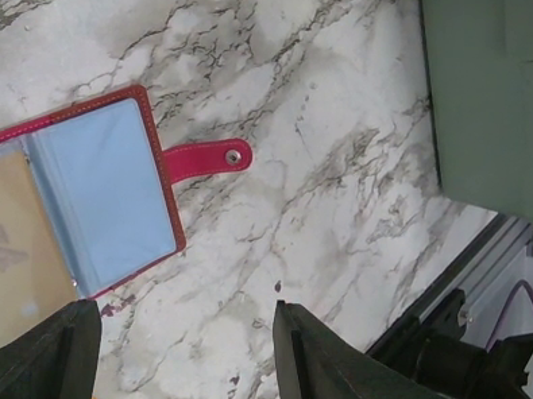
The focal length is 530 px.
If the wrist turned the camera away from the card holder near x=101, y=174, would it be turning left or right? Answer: Right
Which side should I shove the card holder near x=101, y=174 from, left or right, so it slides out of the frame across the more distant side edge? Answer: Left
